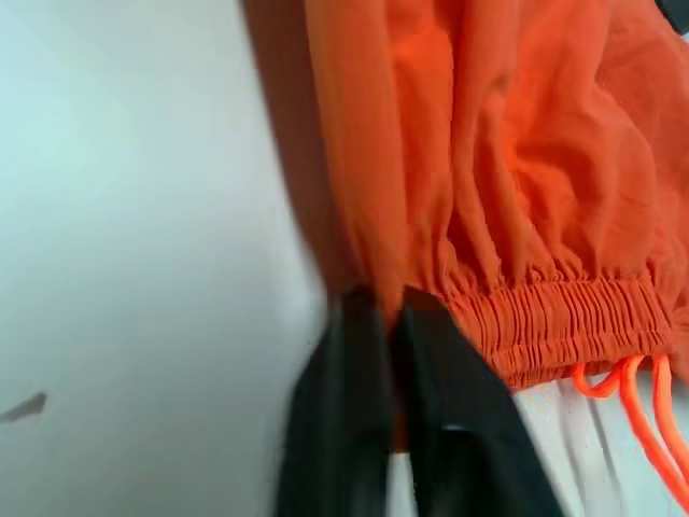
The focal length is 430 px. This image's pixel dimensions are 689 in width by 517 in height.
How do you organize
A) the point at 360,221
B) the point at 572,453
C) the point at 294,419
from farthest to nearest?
the point at 572,453
the point at 360,221
the point at 294,419

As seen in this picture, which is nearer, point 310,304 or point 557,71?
point 310,304

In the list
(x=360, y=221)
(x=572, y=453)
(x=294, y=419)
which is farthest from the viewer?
(x=572, y=453)

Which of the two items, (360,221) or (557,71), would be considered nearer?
(360,221)

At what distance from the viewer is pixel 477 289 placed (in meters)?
0.103

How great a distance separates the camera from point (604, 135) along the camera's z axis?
0.126m

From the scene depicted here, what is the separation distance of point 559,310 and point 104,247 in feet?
0.344

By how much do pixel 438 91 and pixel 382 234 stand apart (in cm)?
4.4

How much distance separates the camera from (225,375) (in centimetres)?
8.2

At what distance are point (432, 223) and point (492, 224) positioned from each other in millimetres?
20

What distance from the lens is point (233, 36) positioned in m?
0.098

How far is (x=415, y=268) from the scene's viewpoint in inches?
3.87

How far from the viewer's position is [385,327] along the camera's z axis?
77 mm

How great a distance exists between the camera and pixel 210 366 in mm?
81

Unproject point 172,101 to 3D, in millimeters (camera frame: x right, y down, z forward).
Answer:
(-35, -33, 88)

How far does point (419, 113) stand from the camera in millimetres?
103

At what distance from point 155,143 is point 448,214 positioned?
66 mm

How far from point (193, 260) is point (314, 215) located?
0.030m

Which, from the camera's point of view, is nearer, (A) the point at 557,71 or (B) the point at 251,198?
(B) the point at 251,198

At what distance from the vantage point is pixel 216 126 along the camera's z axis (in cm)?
9.2

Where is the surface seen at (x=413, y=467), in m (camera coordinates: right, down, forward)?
(0.012, 0.035, 0.070)

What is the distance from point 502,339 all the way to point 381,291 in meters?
0.039

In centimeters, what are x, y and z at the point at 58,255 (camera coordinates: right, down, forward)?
(-4.9, 0.0, 7.3)
